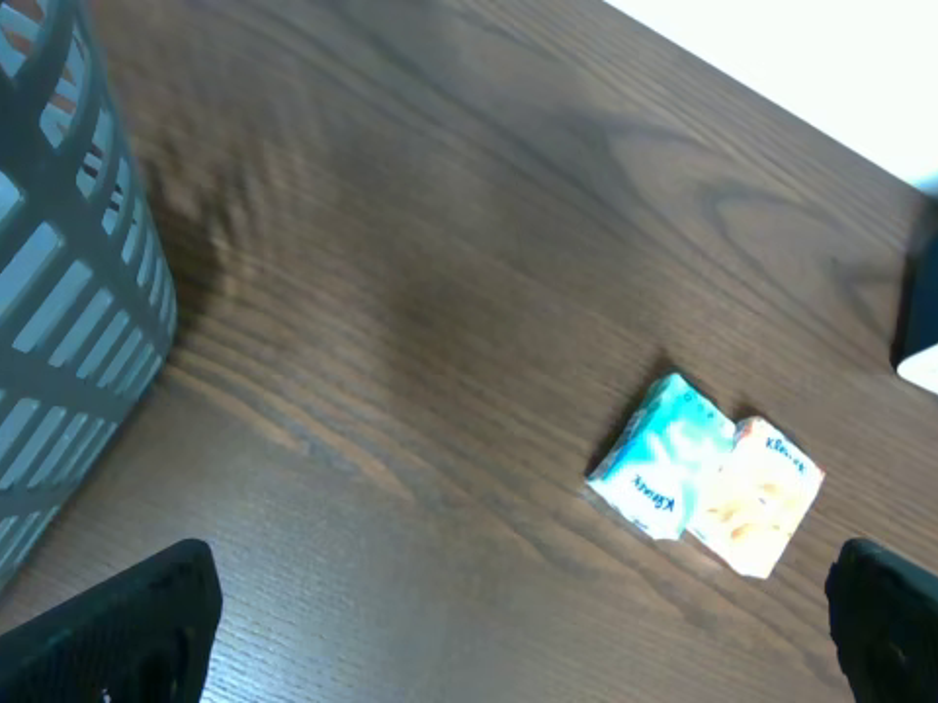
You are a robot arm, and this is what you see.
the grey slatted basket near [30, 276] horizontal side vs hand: left
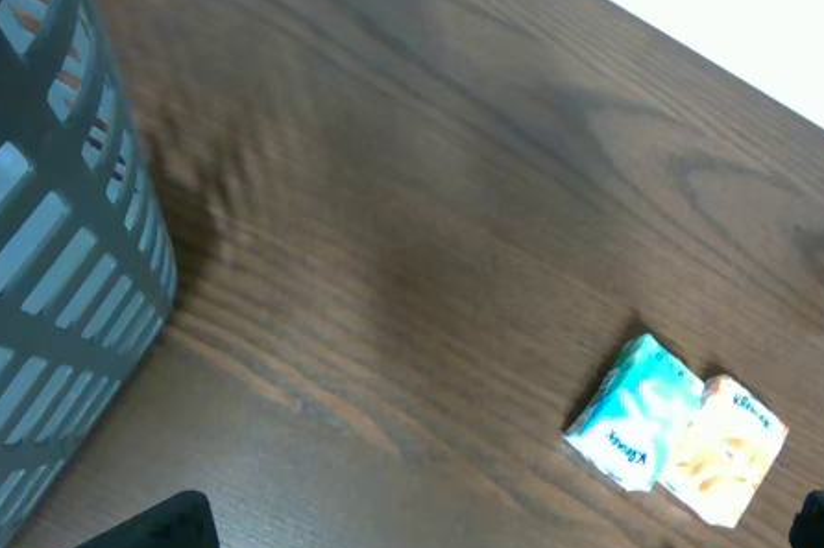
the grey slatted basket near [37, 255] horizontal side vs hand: left
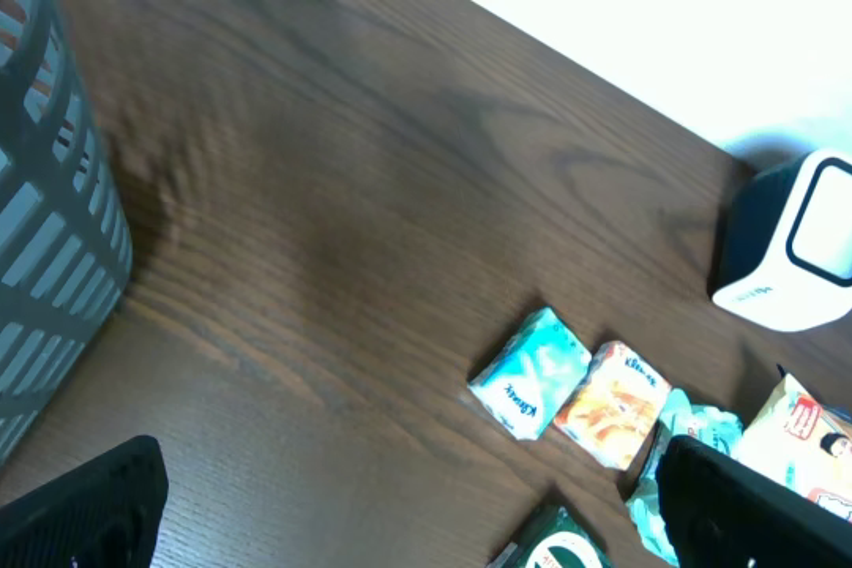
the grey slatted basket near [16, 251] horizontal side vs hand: left
